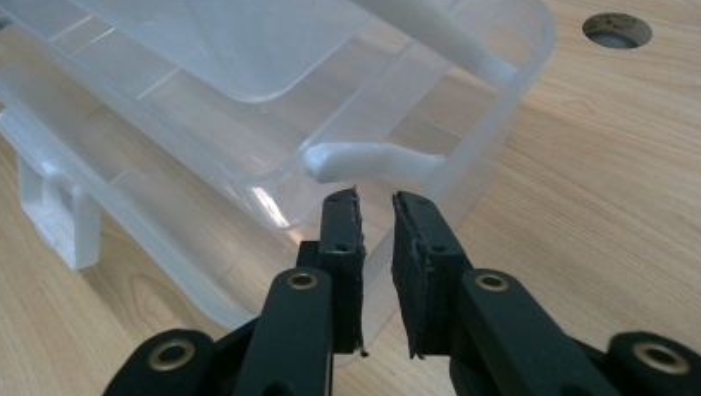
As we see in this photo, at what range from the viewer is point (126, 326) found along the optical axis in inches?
8.38

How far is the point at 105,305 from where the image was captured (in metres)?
0.22

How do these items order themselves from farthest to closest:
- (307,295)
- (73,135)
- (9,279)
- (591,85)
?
(73,135) > (591,85) > (9,279) > (307,295)

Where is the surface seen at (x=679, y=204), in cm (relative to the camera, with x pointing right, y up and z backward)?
(19.2, -0.4, -22.0)

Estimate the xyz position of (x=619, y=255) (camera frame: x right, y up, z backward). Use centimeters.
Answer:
(14.8, -3.2, -20.7)

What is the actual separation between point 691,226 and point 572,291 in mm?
82

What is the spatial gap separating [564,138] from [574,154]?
0.56 inches

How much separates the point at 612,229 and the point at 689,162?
0.07 m

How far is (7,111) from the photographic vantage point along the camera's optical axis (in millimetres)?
172

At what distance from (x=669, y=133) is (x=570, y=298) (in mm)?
144

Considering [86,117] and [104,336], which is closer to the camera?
[104,336]

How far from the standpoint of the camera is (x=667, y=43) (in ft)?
0.97

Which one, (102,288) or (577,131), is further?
(577,131)

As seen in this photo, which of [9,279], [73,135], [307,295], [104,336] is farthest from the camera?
[73,135]

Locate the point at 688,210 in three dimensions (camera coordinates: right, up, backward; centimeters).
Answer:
(19.4, -0.7, -21.7)

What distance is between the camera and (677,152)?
0.786 feet

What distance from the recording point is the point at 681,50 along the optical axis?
0.29 m

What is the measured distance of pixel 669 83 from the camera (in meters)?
0.27

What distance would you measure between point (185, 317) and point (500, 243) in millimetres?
187

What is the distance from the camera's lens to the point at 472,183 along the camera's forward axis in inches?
8.60

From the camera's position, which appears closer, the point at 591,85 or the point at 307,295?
the point at 307,295

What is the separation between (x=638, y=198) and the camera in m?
0.23

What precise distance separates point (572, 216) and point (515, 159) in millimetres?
50
